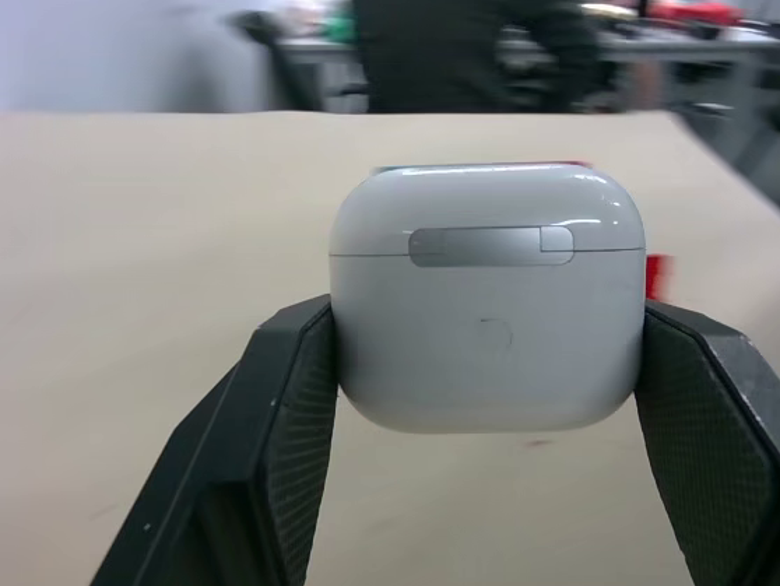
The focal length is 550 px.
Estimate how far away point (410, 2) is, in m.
0.990
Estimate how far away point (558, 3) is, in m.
1.025
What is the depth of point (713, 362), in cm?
7.3
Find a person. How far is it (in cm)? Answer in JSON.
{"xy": [461, 13], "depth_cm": 100.1}
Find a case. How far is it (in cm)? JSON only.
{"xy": [487, 298], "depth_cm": 8.7}
